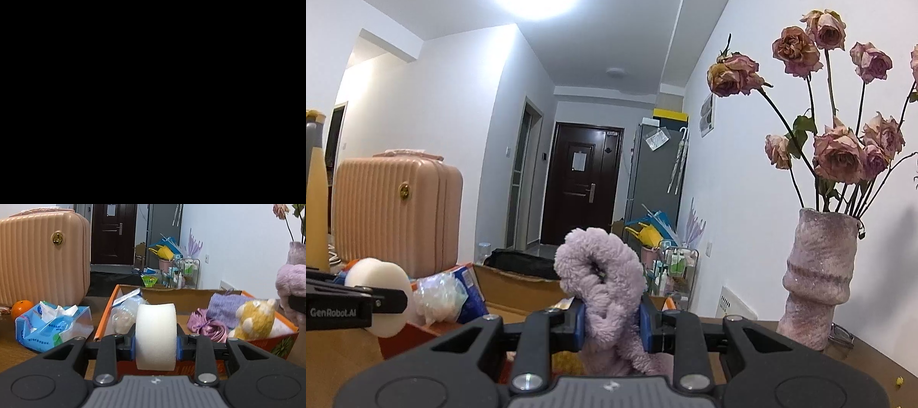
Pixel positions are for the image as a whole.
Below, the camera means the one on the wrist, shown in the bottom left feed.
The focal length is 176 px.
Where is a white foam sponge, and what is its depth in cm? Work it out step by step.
Location: (156, 334)
Endpoints: (135, 337), (176, 337)
Apparent size = 176 - 135 = 41 px
Actual size ~ 2.8 cm
Distance from the camera = focal length * actual size / apparent size = 176 * 2.8 / 41 = 12.0 cm
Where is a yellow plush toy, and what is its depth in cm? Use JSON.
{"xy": [255, 319], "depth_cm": 20.5}
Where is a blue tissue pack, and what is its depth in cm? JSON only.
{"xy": [52, 325], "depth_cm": 24.2}
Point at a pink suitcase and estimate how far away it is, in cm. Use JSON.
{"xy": [35, 257], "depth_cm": 31.5}
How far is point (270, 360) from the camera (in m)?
0.064
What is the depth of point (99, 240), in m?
4.375
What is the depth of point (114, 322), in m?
0.255
